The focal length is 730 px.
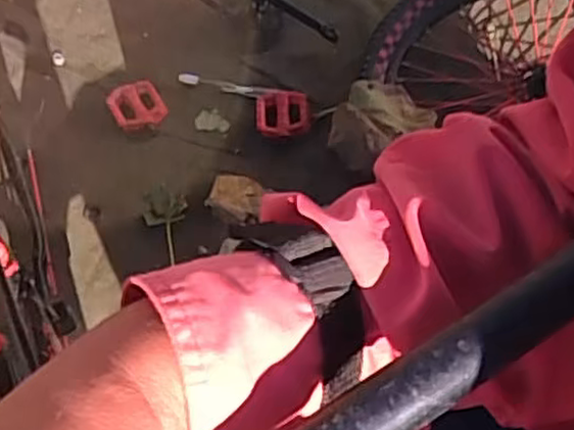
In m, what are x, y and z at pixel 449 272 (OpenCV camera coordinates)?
(0.062, 0.022, 0.276)

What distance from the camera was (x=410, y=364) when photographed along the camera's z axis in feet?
0.748

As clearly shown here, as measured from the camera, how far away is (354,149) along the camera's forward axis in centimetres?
97.9

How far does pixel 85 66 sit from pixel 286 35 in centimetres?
32.4

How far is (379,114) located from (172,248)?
329 mm

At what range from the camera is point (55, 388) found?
0.710ft

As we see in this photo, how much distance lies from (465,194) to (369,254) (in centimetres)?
4.6

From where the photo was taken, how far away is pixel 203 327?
23.6 cm

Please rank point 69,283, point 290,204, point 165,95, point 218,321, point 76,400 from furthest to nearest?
point 165,95 > point 69,283 > point 290,204 > point 218,321 > point 76,400

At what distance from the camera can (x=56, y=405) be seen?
21.0 centimetres

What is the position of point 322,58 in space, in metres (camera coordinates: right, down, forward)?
(0.054, -0.240, 1.119)

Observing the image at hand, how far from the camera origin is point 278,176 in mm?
1013

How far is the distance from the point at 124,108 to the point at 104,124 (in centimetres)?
4.0

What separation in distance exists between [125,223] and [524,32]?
0.644 m

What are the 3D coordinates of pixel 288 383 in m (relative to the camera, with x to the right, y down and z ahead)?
(0.001, 0.058, 0.250)

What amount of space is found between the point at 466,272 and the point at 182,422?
0.392ft

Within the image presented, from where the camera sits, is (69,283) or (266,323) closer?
(266,323)

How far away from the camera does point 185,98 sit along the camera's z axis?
1.071 metres

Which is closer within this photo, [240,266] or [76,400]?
[76,400]

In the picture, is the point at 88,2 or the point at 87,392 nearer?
the point at 87,392

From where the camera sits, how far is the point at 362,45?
3.693 feet

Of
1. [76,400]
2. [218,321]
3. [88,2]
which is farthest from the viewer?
[88,2]

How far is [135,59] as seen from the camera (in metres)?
1.145
